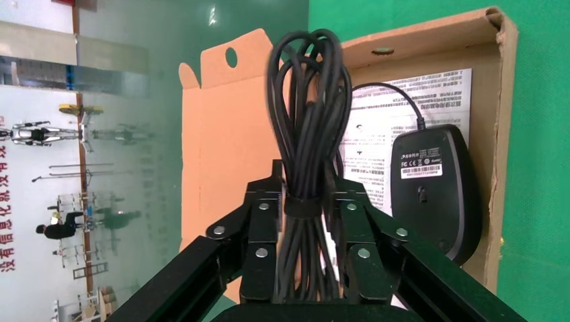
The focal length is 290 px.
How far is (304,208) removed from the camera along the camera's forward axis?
0.504 feet

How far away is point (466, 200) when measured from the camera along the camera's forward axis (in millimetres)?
218

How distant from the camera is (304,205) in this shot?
0.15m
